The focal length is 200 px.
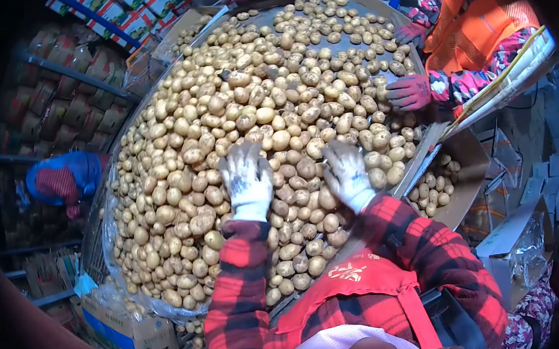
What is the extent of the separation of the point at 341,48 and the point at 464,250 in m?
0.74

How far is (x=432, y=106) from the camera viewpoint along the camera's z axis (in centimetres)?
48.5

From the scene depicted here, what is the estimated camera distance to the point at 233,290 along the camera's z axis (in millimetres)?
314

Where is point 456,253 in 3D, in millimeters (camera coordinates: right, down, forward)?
(274, 116, 201)

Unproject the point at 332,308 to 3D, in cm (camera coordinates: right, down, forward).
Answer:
(6.9, 17.4, 21.3)

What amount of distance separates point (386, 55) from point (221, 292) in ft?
2.91

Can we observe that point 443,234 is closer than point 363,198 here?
Yes

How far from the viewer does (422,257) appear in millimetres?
281

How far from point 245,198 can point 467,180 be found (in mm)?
839

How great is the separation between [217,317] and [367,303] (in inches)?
10.52

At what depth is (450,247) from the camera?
0.22m

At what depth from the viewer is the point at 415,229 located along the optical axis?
1.049 feet

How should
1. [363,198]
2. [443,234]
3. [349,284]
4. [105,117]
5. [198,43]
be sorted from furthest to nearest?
[105,117], [198,43], [363,198], [443,234], [349,284]

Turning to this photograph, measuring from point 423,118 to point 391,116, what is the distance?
0.17 metres

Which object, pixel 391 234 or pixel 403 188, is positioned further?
pixel 403 188

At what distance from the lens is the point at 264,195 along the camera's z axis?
385 mm

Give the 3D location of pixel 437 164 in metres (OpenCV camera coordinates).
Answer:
(0.679, -0.058, 0.669)

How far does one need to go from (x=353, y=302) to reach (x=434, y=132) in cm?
56.3

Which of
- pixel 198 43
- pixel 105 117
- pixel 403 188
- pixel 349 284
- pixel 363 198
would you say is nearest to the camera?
pixel 349 284

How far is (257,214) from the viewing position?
1.224 ft

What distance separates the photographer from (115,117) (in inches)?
59.01

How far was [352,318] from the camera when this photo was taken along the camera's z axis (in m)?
0.18

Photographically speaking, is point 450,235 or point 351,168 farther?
point 351,168
